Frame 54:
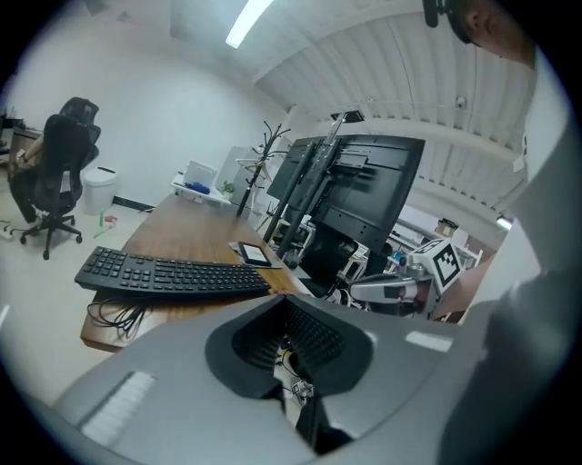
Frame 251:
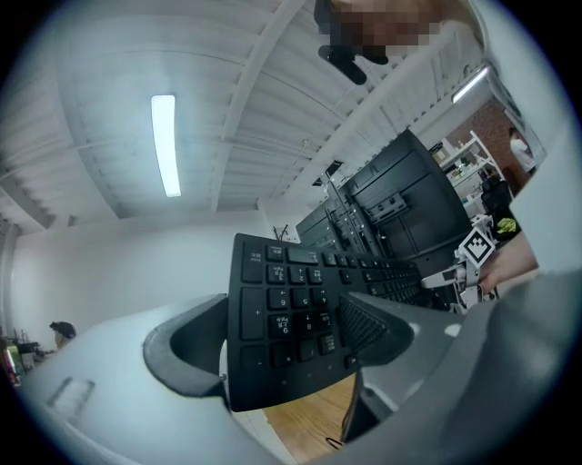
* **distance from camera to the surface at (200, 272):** 1.7 m
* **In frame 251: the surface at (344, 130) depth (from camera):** 1.6 m
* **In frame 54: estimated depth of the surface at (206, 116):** 1.4 m
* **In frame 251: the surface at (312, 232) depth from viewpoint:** 1.2 m
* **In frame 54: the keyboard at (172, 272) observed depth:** 0.2 m
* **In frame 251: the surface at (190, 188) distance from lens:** 1.7 m
